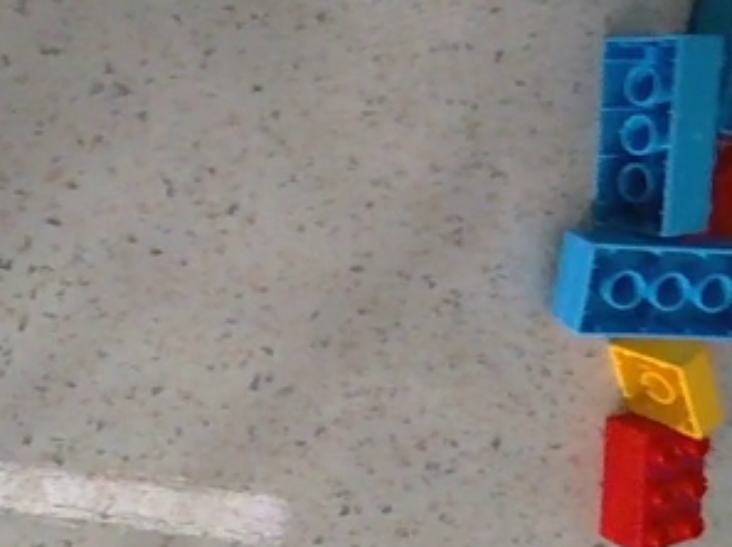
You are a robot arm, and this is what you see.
The loose legos at pixel (x=701, y=208) lies at roughly 0.33 metres from the camera.
Point (x=361, y=439) sits 0.32 metres from the camera.
In this image, the depth of point (x=467, y=338) is roughly 0.33 metres.
Of the two, point (x=526, y=393) and point (x=267, y=269), the farther is point (x=526, y=393).
Measured from the camera, point (x=33, y=405) is 0.25 metres away.
The z-distance from the camera to point (x=67, y=193) is 0.25 metres.
